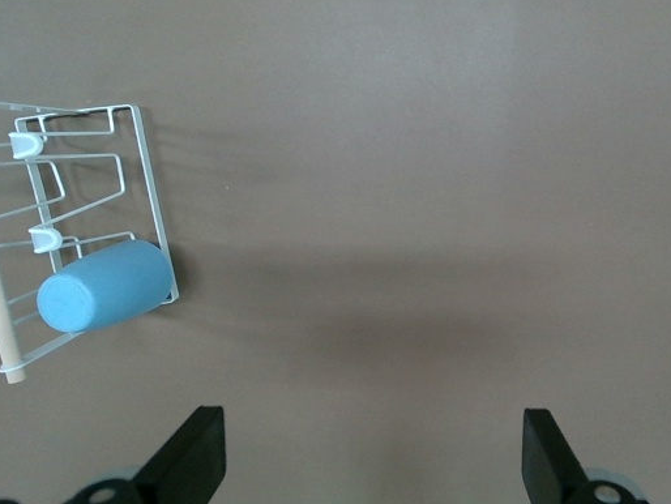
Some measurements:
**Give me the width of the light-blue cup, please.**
~0.070 meters.

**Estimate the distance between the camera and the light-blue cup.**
~0.470 meters.

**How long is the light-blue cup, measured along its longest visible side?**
~0.126 meters.

